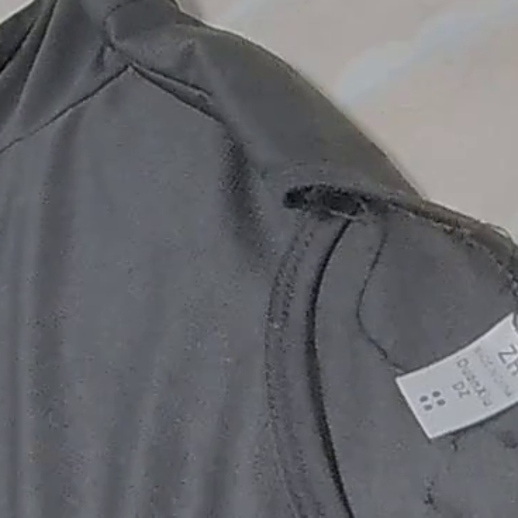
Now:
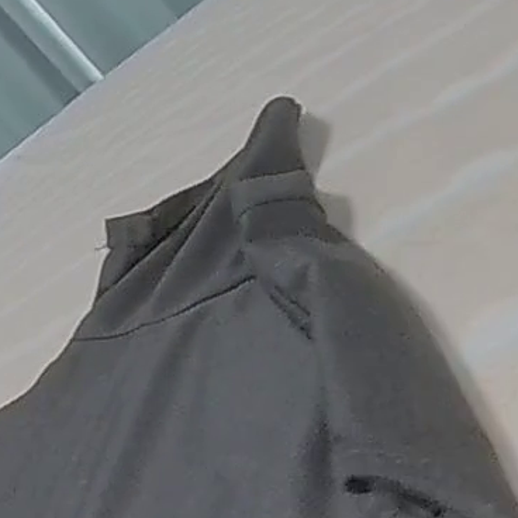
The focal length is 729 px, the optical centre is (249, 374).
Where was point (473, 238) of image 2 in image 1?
[322, 8]
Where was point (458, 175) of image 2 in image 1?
out of view
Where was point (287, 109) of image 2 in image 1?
out of view
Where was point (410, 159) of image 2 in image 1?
out of view
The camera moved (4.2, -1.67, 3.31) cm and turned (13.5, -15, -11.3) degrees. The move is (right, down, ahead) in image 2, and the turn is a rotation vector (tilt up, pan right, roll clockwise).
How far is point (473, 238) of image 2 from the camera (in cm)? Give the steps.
Same point in image 1: (322, 8)
Lens distortion: too large to triangulate
Depth by eye ≈ 21.5 cm
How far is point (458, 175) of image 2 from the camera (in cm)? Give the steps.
Same point in image 1: out of view, so can't triangulate
Depth by eye ≈ 24.5 cm
